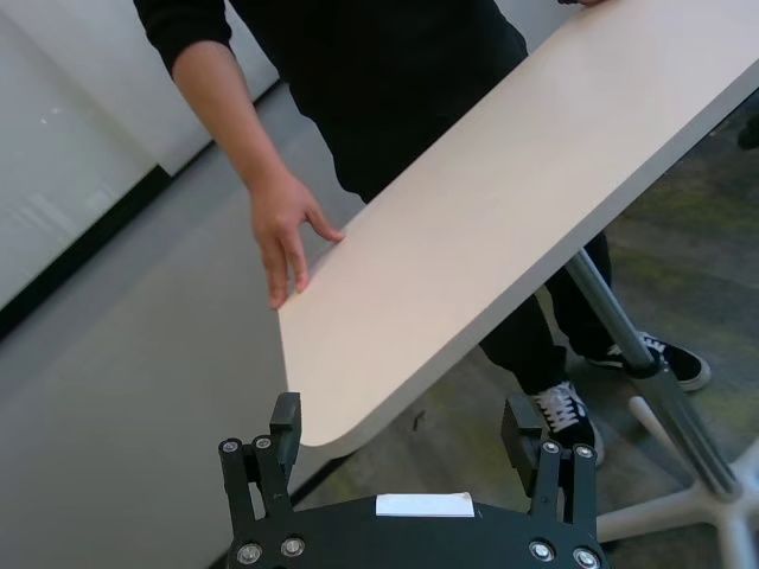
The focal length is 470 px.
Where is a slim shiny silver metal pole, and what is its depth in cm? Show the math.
Pixel: (657, 385)
Edge pixels: (638, 387), (667, 369)
Apparent span = sqrt((667 - 638)^2 + (387 - 369)^2) = 34 px
Physical span ≈ 4.1 cm
Distance from the camera = focal length * physical span / apparent span = 470 * 4.1 / 34 = 56.7 cm
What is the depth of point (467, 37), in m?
0.669
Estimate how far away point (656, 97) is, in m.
0.332
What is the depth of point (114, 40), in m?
1.031
